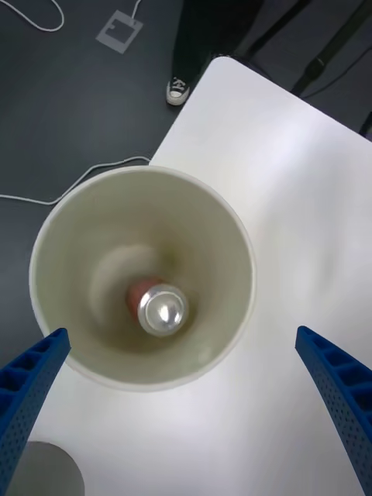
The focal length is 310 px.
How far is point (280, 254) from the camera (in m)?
0.578
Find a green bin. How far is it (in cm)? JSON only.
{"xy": [225, 233], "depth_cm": 33.1}
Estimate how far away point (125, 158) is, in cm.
141.5
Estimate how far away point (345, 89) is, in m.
1.704
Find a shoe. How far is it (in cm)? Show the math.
Location: (177, 90)
Opposite edges: (170, 104), (182, 82)
Apparent span = √((182 - 170)² + (104 - 82)²) = 25 px
Actual span ≈ 11.6 cm
Depth = focal length × actual span / apparent span = 310 × 11.6 / 25 = 143.8 cm
